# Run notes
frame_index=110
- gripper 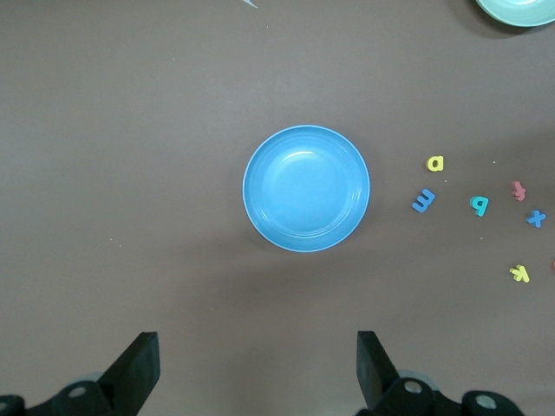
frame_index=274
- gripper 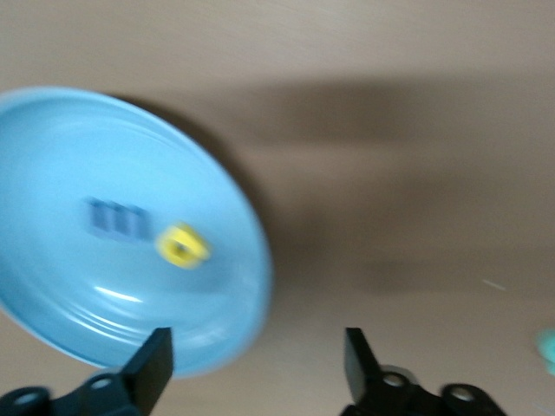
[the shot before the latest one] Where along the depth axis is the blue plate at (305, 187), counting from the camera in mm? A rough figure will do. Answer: Depth: 537mm.
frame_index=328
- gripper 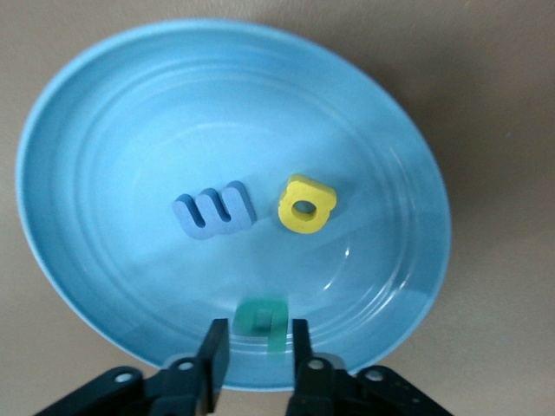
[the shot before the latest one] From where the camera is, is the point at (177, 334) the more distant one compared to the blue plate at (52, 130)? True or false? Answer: True.
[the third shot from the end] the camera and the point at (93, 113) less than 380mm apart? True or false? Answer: False.
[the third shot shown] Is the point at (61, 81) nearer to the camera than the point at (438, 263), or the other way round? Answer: Pretty sure it's the point at (61, 81).
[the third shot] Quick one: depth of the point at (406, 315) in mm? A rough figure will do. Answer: Close to 167mm.
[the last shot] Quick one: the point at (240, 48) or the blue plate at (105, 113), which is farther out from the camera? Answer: The more distant is the blue plate at (105, 113).
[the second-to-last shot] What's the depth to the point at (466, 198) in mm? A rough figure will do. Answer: About 183mm from the camera.
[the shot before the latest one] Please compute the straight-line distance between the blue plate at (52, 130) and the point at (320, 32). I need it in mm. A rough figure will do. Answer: Around 153mm.
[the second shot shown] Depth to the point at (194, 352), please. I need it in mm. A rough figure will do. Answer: 236mm.
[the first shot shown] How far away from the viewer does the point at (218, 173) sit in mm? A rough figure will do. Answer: About 533mm.
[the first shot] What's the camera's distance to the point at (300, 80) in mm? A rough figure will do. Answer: Depth: 514mm.
